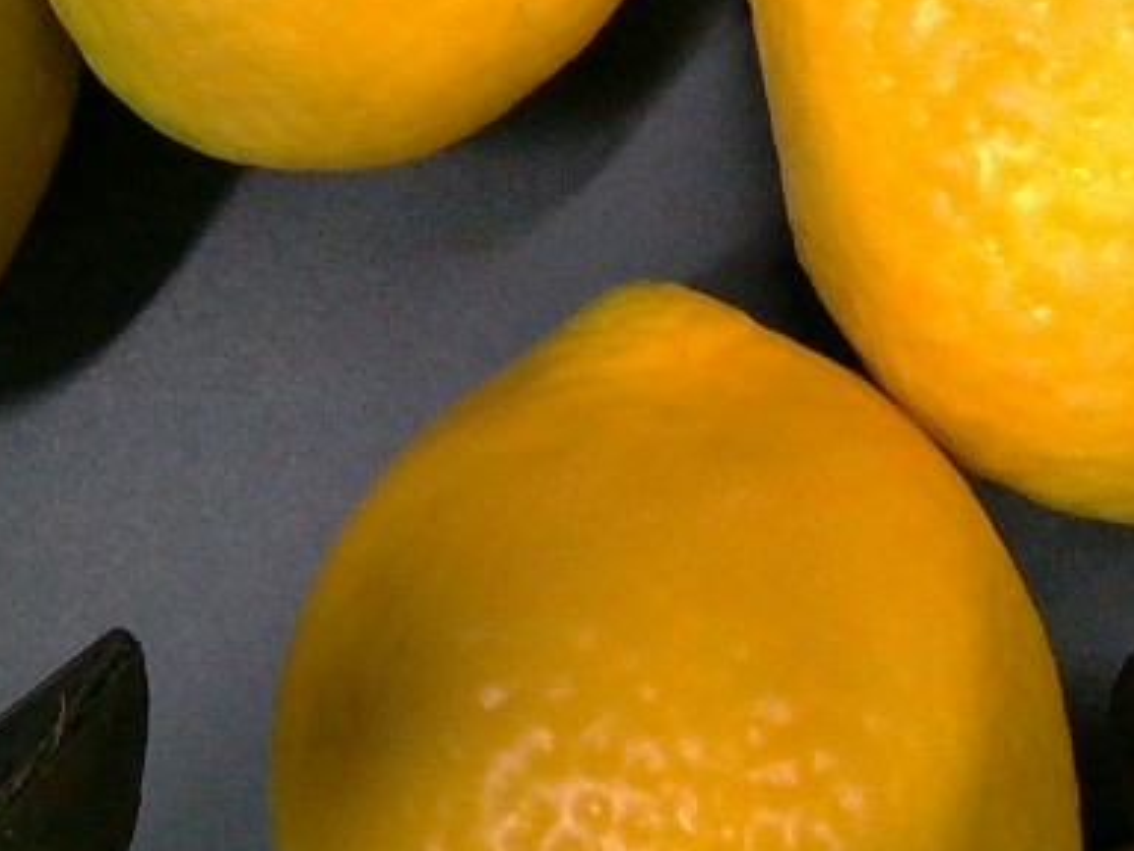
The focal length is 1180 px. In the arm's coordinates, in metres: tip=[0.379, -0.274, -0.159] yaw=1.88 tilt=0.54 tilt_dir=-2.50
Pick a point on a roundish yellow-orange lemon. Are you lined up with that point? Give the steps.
Roundish yellow-orange lemon: pixel (677, 728)
Where the gripper would land: (624, 682)
Offset right in the picture ≈ 0.007 m
Offset up in the picture ≈ 0.004 m
Picture right, in the arm's axes = (cos(yaw), sin(yaw)) = (cos(1.88), sin(1.88)) = (-0.304, 0.953)
Picture up, in the arm's axes = (-sin(yaw), cos(yaw)) = (-0.953, -0.304)
Move = offset right · picture right + offset up · picture up = 0.007 · (-0.304, 0.953) + 0.004 · (-0.953, -0.304) = (-0.006, 0.005) m
New position = tip + move = (0.379, -0.274) + (-0.006, 0.005) = (0.373, -0.269) m
Length of the move = √((-0.006)² + 0.005²) = 0.008 m
Lined up (within 0.02 m)? 0.008 < 0.02, so yes
